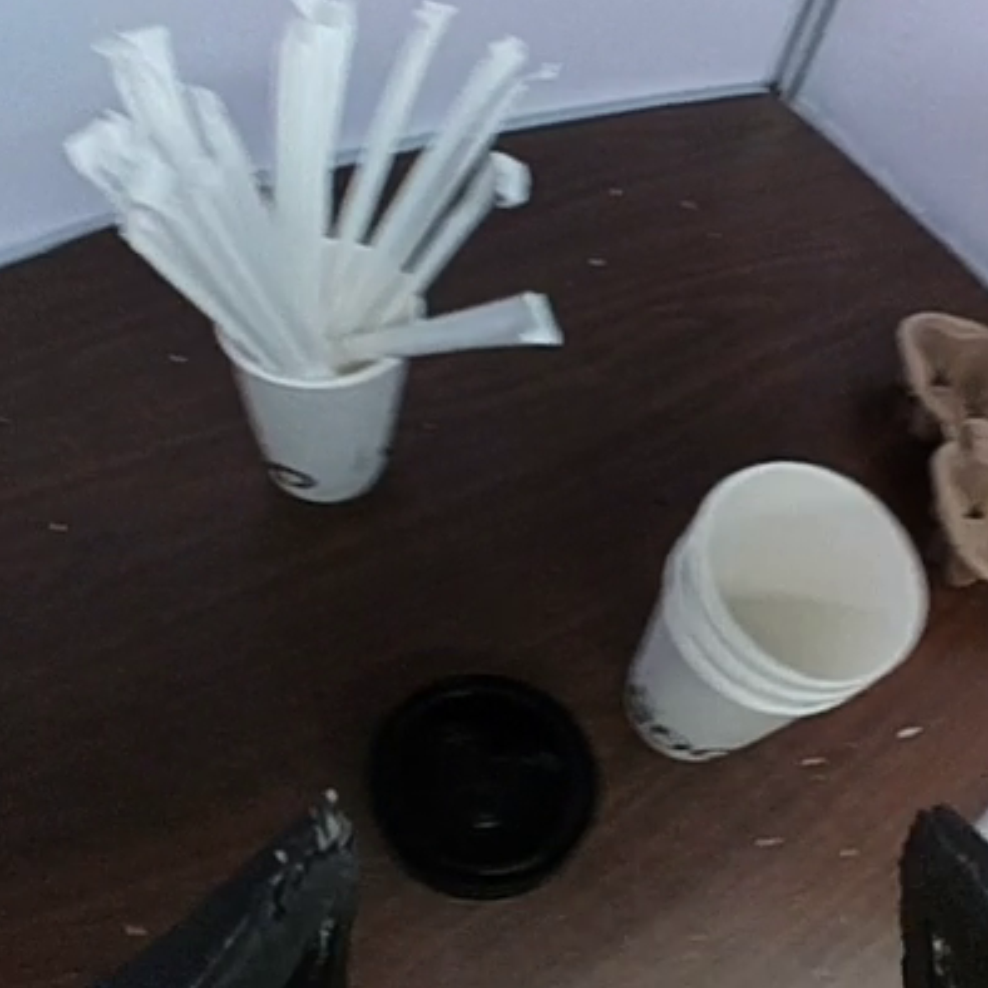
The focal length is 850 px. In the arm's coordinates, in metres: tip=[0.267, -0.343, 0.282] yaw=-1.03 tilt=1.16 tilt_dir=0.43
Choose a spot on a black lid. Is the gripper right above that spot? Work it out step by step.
Black lid: pixel (485, 781)
Going straight down, the gripper lands at: (464, 971)
Error right in the picture ≈ 0.001 m
Error up in the picture ≈ 0.077 m
Picture right, in the arm's axes = (cos(yaw), sin(yaw)) = (cos(-1.03), sin(-1.03)) = (0.515, -0.857)
Picture up, in the arm's axes = (-sin(yaw), cos(yaw)) = (0.857, 0.515)
Move = error right × picture right + error up × picture up = 0.001 × (0.515, -0.857) + 0.077 × (0.857, 0.515) = (0.067, 0.039) m
Goal = tip + move = (0.267, -0.343) + (0.067, 0.039) = (0.334, -0.304) m
Distance to move = √(0.067² + 0.039²) = 0.078 m
Lined up (within 0.02 m)? 0.078 ≥ 0.02, so no
